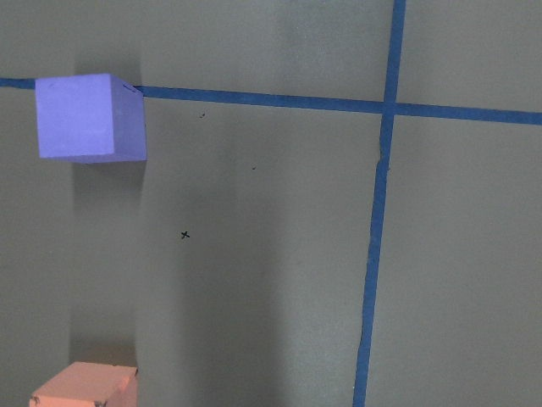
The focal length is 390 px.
Report the point-to-point distance between the point at (425, 306) and the point at (42, 197). Answer in inches. 13.9
Quick one: depth of the point at (521, 333), in inches? 13.0
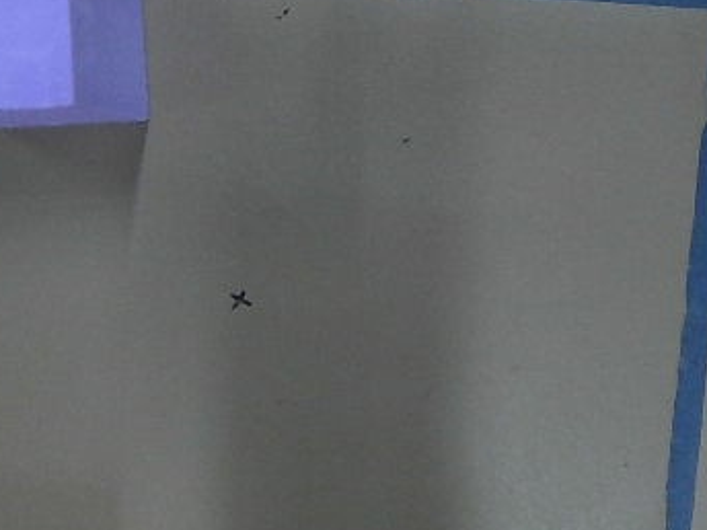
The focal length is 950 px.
Report the point-to-point distance between the point at (465, 64) and the point at (551, 348). Answer in inches. 4.2
Quick one: depth of the point at (118, 105), in inches? 13.2
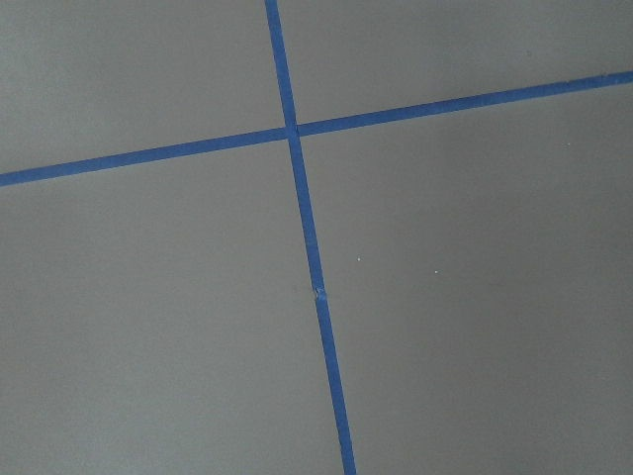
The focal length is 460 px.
Report the point-to-point distance between the point at (94, 98) and the point at (331, 284). Answer in inches. 9.8
Quick one: depth of the point at (114, 370), in inches? 15.1
